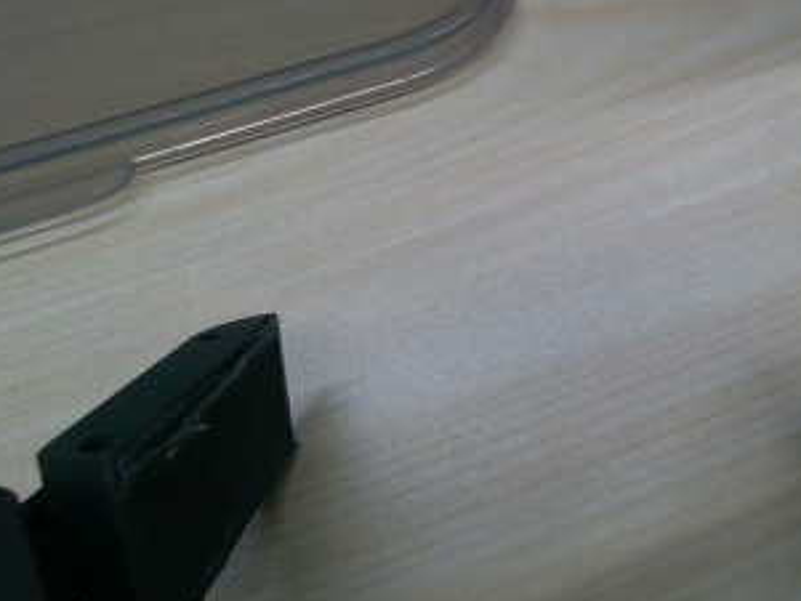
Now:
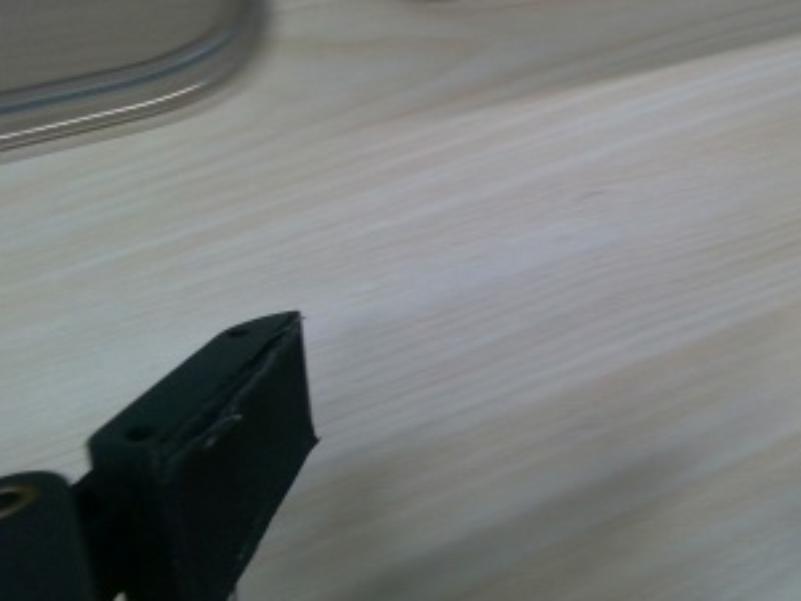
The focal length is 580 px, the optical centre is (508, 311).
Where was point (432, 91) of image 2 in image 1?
[709, 55]
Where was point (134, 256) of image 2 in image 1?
[408, 251]
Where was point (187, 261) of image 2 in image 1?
[469, 255]
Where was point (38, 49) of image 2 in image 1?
[280, 34]
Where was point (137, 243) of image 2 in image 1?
[409, 236]
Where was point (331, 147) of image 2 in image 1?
[607, 122]
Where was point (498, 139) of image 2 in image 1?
out of view
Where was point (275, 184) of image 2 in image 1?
[552, 165]
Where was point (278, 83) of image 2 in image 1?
[533, 55]
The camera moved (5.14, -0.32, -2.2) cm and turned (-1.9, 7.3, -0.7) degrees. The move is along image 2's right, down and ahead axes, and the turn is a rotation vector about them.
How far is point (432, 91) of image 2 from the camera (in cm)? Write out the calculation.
Match in image 1: (709, 55)
Lens distortion: small
Corrected for the turn = (709, 55) rotated by (1.9, -7.3, 0.7) degrees = (635, 43)
Disparity in x = 635 − 432 = 203 px
Pixels from centre = 635 − 508 = 127 px
Depth = (focal length × move right − pixels from centre × move ahead) ÷ disparity = (580 × 5.14 − 127 × (-2.2)) ÷ 203 = (2981.2 − (-279.4)) ÷ 203 = 3260.6 ÷ 203 = 16.1 cm
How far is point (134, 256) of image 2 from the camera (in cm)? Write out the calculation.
Match in image 1: (408, 251)
Lens distortion: small
Corrected for the turn = (408, 251) rotated by (1.9, -7.3, 0.7) degrees = (330, 228)
Disparity in x = 330 − 134 = 196 px
Pixels from centre = 330 − 508 = -178 px
Depth = (focal length × move right − pixels from centre × move ahead) ÷ disparity = (580 × 5.14 − (-178) × (-2.2)) ÷ 196 = (2981.2 − 391.6) ÷ 196 = 2589.6 ÷ 196 = 13.2 cm
